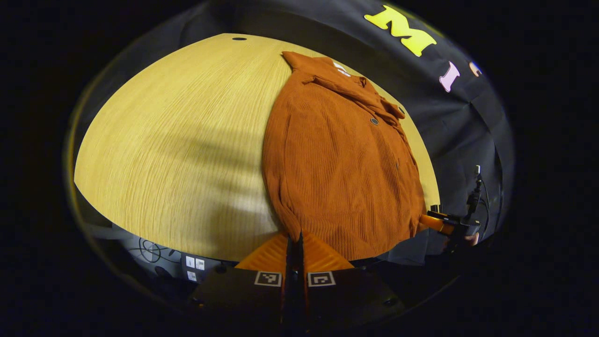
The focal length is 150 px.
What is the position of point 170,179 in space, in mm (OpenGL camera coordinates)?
(-125, -9, -106)

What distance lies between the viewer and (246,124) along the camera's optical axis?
16.6cm

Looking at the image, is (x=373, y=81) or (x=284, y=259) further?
(x=373, y=81)

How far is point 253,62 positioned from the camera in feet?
0.727

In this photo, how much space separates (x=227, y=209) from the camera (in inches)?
4.89

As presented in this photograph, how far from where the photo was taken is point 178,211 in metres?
0.100

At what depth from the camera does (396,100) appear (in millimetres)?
666

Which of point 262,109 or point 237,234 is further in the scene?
point 262,109

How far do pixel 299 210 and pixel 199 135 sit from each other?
0.471ft

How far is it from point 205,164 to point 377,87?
816mm

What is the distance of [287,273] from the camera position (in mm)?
76

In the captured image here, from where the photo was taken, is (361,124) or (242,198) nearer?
(242,198)

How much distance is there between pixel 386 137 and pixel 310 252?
30.6 centimetres

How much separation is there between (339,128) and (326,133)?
3.2 centimetres

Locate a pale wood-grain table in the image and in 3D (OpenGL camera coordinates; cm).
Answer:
(178, 140), at (-13.1, 3.7, -12.1)

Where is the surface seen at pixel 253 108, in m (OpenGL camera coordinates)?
(-0.060, 0.094, -0.179)

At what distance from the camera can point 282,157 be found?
163 mm

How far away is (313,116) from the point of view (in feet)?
0.686
